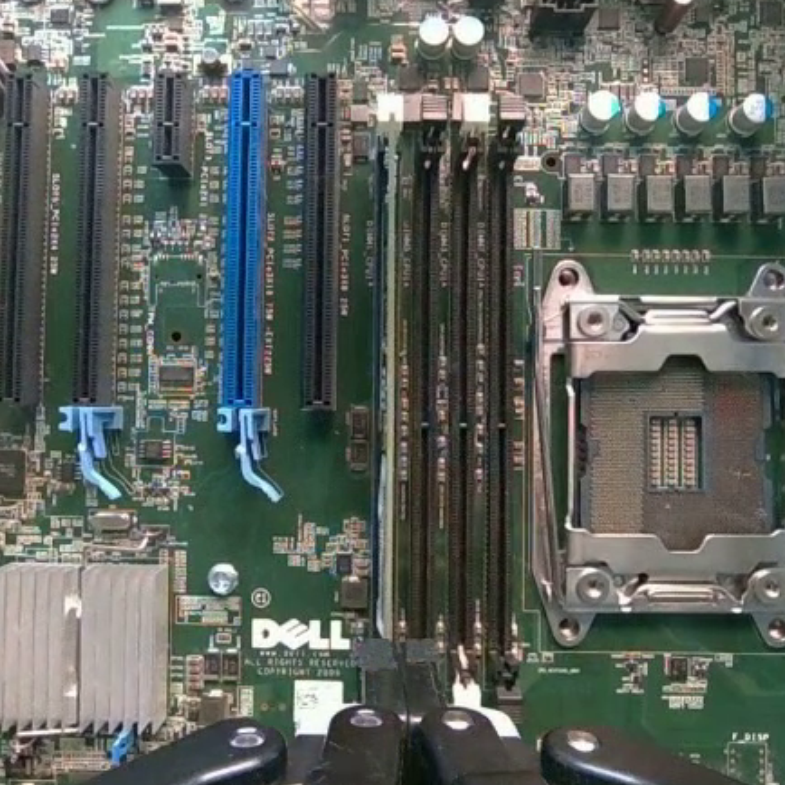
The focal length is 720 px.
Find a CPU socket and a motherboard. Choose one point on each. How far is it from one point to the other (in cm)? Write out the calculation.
CPU socket: at (677, 469), depth ≈ 19.2 cm
Motherboard: at (451, 304), depth ≈ 19.6 cm
Offset across the image ≈ 7.6 cm
Depth offset = 19.6 − 19.2 = 0.4 cm
Total distance = √(offset across the image² + depth offset²) = √(7.6² + 0.4²) = 7.6 cm
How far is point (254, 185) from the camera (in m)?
0.191
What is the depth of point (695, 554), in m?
0.188
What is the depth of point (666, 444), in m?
0.192
